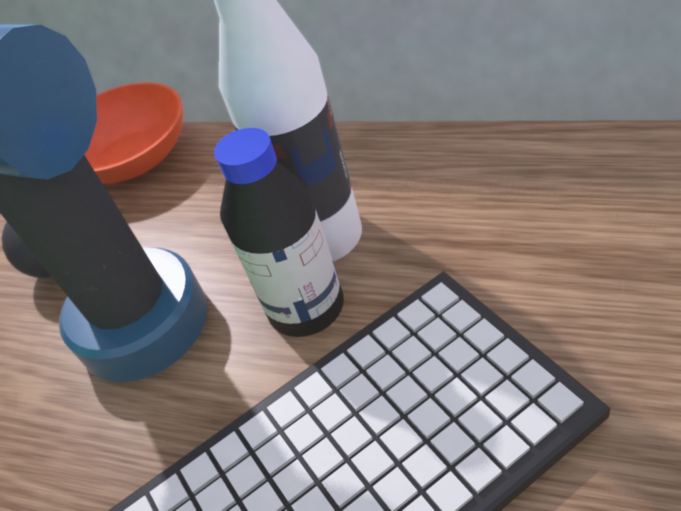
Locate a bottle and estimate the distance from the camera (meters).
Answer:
[277, 235], 0.364 meters

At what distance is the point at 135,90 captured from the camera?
0.617 m

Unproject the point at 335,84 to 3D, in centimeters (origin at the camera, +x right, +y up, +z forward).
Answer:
(-0.6, 18.3, 71.6)

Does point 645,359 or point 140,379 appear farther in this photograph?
point 140,379

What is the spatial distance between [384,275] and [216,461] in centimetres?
16.2

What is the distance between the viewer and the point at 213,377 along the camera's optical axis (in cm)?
42.4

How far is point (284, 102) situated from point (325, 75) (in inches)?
13.99

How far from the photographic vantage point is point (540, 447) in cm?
33.7

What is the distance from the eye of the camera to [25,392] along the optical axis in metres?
0.448

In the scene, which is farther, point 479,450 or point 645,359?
point 645,359

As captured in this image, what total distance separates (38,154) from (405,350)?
0.219 m

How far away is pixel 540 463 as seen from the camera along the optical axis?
333 mm

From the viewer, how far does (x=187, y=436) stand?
1.311 feet

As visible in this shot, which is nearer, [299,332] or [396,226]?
[299,332]

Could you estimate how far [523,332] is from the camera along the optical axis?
1.312 feet

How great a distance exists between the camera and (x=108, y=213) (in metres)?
0.379

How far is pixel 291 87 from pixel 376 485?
21.5 centimetres

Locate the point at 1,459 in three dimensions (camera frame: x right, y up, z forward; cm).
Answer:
(-21.0, -12.6, 41.6)
